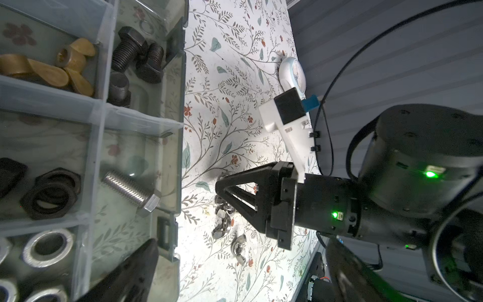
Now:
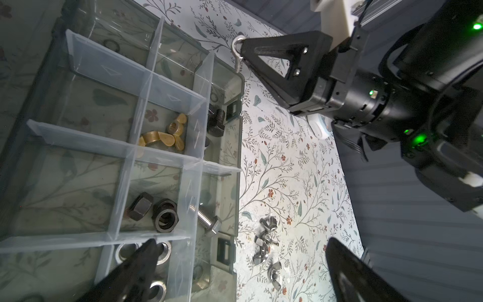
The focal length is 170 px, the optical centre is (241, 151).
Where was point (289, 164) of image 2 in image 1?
[257, 127]
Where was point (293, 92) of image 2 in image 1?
moved
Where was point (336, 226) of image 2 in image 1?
hidden
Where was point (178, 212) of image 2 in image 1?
[82, 187]
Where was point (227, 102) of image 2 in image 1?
[167, 36]
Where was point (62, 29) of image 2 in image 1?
out of view
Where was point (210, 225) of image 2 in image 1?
[142, 201]
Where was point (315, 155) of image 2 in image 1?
hidden
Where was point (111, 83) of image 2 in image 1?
out of view
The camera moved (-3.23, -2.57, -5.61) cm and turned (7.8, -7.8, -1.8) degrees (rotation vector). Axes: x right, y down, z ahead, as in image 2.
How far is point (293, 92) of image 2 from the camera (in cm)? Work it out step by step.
Match in image 1: it moved, so can't triangulate
Estimated depth ≈ 17.4 cm
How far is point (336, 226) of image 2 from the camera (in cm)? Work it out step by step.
Match in image 1: hidden, so can't triangulate
Estimated depth ≈ 49.6 cm
